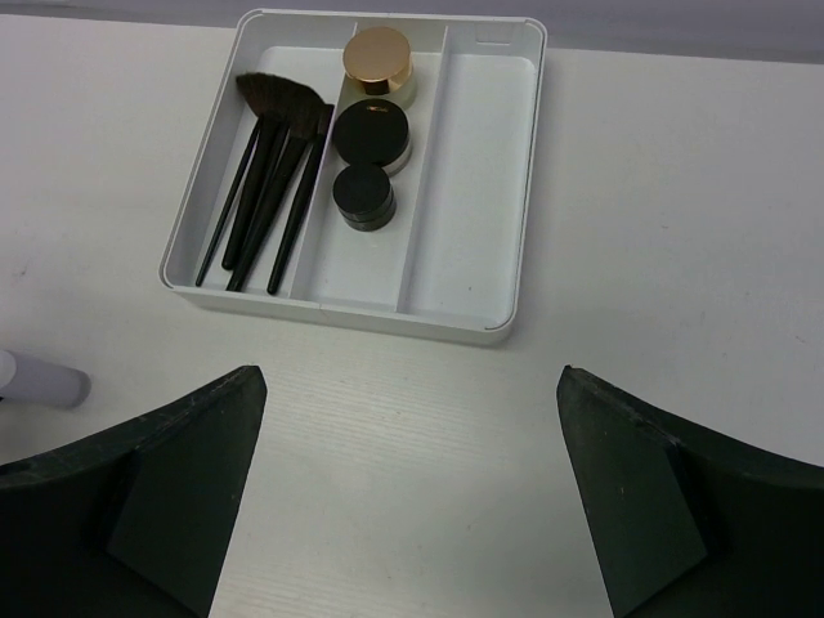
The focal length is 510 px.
**Question:** pos of the small round black compact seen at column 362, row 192 relative to cam, x right, y down, z forward, in centimetres
**Answer:** -3.4, -8.8, 38.9

**Question:** In centimetres, how far is the gold-lidded jar from the fingertips along x, y and z, given camera axes x right, y down, z forward? Positive values mean it lies in that axis's positive direction from the fingertips.
**Answer:** -2.3, -22.8, 26.1

